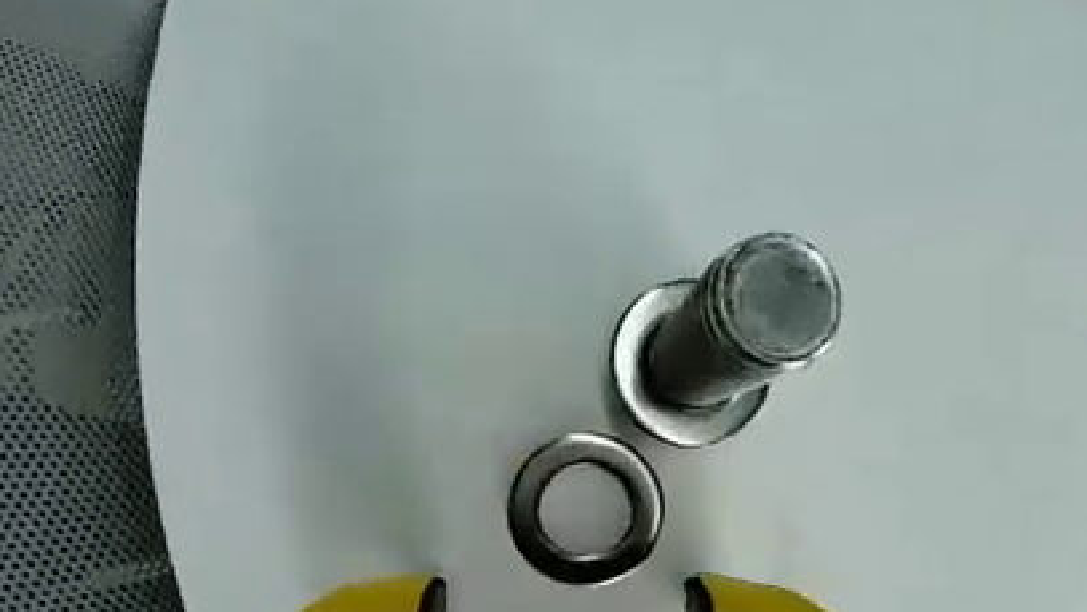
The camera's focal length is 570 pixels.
<question>If I tell a helper to swap the short metal cylinder at (759, 316) with the silver washer at (575, 450), in which direction would they carry the silver washer at (575, 450) across the image, right or left?
A) left B) right</question>
<answer>B</answer>
<question>Counting pixel columns from the left edge, does the silver washer at (575, 450) sit in a lower-numbered column than the short metal cylinder at (759, 316)?
A) yes B) no</question>
<answer>A</answer>
